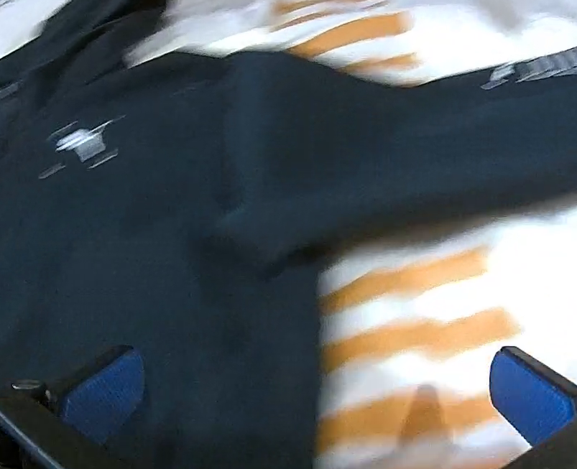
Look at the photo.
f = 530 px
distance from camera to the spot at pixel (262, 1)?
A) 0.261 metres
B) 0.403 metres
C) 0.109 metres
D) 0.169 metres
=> B) 0.403 metres
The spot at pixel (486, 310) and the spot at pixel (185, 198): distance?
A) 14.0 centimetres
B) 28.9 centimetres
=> A) 14.0 centimetres
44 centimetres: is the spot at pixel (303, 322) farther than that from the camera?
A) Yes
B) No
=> B) No
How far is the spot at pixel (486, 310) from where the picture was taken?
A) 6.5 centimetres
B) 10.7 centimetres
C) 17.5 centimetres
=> C) 17.5 centimetres
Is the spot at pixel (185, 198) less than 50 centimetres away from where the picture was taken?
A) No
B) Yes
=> B) Yes
